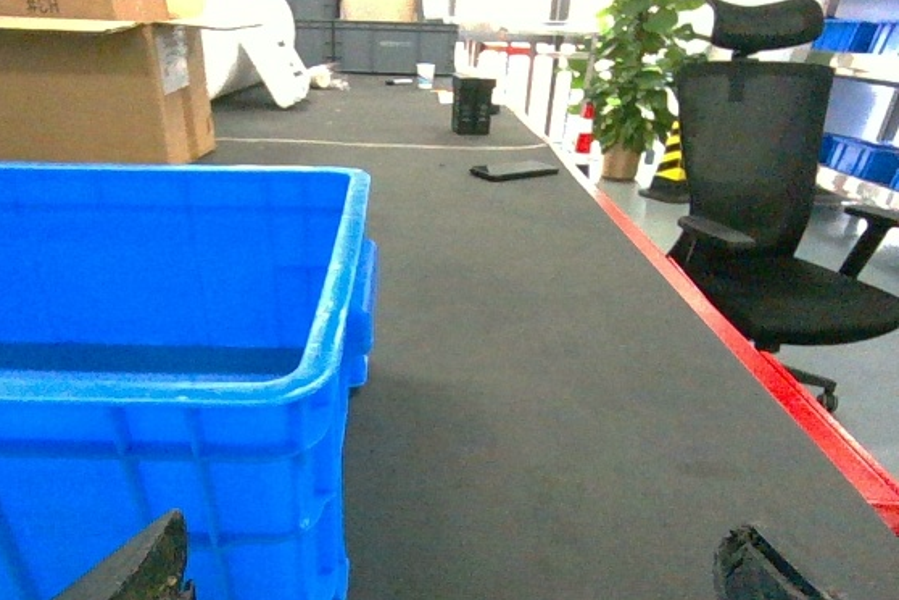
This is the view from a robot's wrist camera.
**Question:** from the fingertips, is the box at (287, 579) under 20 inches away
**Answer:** Yep.

